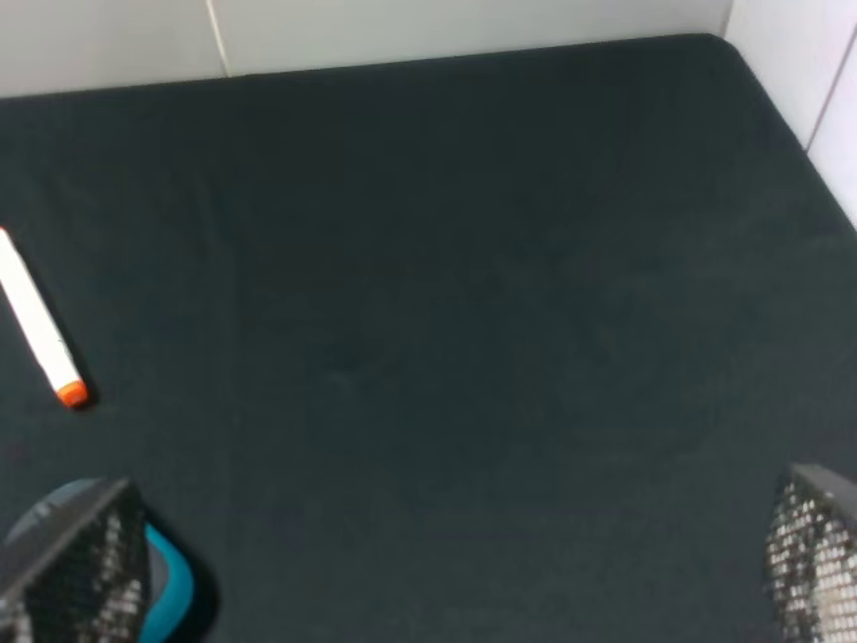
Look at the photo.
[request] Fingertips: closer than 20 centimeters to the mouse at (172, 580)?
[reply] nope
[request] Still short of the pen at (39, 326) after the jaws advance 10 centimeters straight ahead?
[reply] yep
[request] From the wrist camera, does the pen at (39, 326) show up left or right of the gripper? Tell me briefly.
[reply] Aligning the TCP with the pen at (39, 326) requires a shift to the left.
